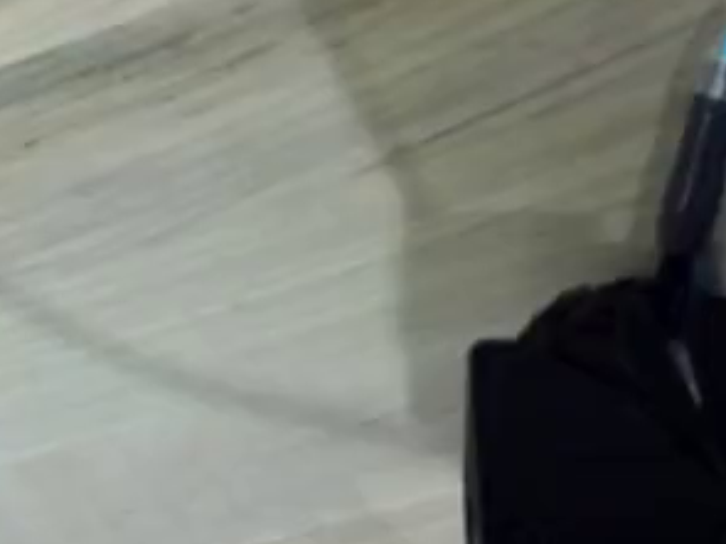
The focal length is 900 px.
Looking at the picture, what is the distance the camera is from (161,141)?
197mm

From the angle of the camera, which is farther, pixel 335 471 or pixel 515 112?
pixel 335 471

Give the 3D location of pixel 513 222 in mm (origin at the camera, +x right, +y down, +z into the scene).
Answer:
(34, -11, 198)

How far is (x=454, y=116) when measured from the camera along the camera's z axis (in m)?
0.19

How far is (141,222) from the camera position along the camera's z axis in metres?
0.21

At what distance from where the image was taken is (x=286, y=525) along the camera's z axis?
24.3cm

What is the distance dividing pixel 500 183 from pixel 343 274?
0.138 ft

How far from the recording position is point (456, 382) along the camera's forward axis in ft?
0.72

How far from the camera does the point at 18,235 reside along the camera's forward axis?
8.27 inches

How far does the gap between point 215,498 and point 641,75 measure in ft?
0.49

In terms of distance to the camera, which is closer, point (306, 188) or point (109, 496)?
point (306, 188)

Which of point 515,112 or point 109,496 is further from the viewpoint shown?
point 109,496

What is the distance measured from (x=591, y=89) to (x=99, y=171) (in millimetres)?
108

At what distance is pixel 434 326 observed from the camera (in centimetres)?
21.2

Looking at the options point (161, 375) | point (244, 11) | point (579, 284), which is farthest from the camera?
point (161, 375)

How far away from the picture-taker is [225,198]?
0.661 ft

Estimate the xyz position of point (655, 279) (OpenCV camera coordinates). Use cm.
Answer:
(6.7, 0.2, 19.8)

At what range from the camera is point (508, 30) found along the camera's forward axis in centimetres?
17.9

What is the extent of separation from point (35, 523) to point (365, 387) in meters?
0.10

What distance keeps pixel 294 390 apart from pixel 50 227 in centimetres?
6.7

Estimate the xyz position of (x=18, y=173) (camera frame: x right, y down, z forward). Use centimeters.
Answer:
(-7.4, -2.2, 20.3)

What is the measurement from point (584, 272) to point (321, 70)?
7.5 cm

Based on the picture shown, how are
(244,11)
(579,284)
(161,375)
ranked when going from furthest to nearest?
(161,375), (579,284), (244,11)
